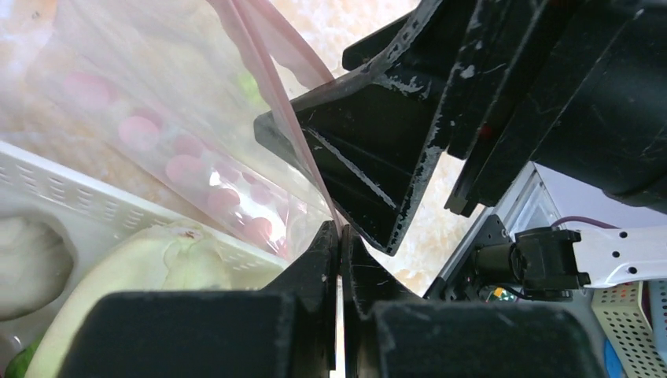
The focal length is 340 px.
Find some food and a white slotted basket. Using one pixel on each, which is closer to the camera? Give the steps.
Food: at (35, 257), depth ≈ 21.8 cm
White slotted basket: at (96, 214), depth ≈ 24.0 cm
Compare the depths: 21.8 < 24.0
Closer: food
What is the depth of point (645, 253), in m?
0.346
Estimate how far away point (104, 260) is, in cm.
16.7
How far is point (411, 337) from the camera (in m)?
0.030
